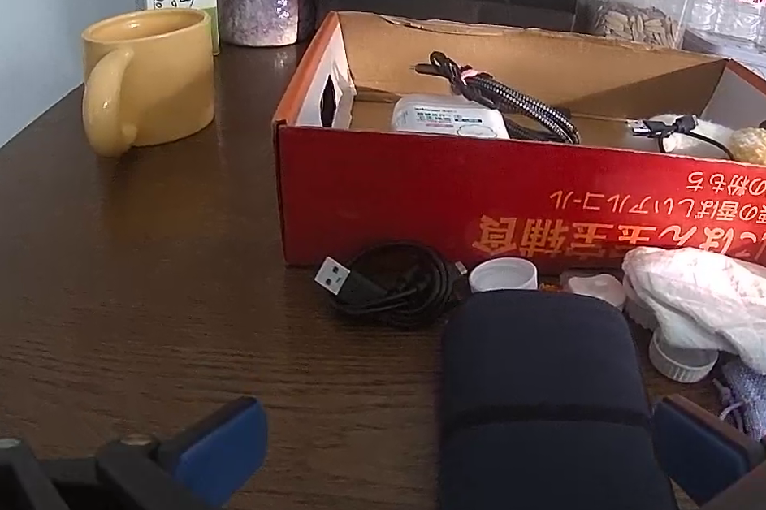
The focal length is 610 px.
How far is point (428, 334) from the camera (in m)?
0.248
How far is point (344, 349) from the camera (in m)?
0.235
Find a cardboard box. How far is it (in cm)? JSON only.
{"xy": [358, 185], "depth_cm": 24.9}
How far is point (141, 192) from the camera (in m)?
0.319
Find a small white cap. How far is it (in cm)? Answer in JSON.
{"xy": [503, 273], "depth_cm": 26.9}
